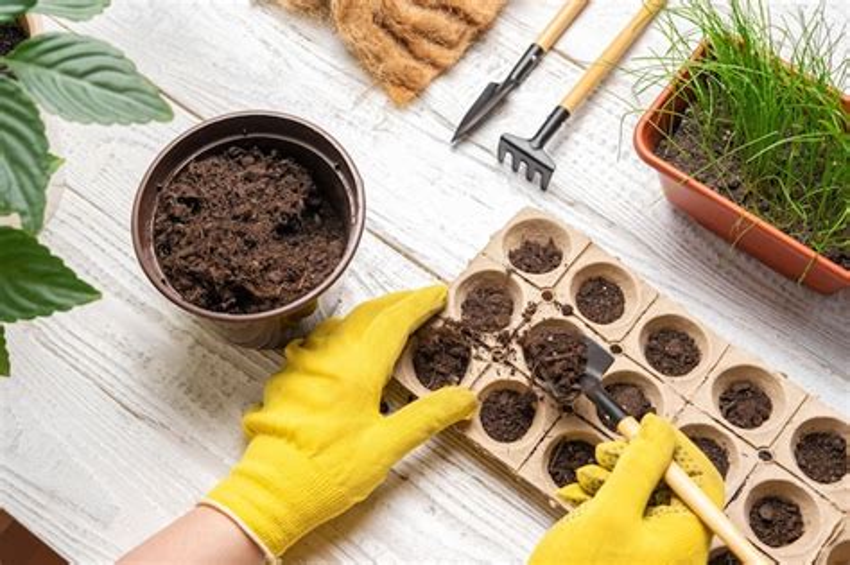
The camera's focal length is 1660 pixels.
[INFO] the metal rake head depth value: 104.0 cm
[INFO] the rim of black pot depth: 93.7 cm
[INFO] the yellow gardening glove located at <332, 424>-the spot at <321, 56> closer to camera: the yellow gardening glove located at <332, 424>
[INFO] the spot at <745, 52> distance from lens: 97.6 cm
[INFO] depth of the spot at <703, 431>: 96.9 cm
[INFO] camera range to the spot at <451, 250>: 104.1 cm
